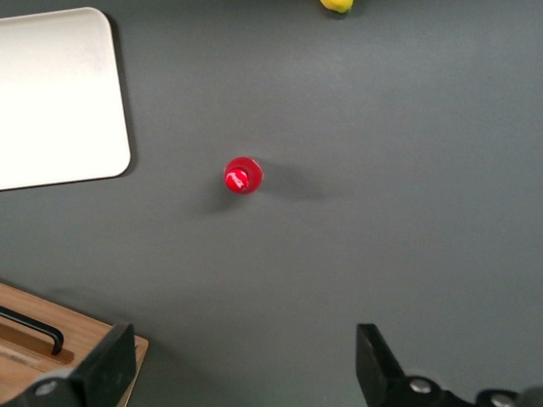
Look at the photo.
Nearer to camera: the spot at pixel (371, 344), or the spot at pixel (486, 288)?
the spot at pixel (371, 344)
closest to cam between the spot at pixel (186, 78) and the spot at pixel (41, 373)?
the spot at pixel (41, 373)
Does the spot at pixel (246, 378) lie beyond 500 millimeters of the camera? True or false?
true
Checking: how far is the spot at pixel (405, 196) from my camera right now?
634 millimeters
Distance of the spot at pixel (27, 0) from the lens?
592 millimeters
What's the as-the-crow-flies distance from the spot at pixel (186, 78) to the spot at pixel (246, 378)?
527 millimeters
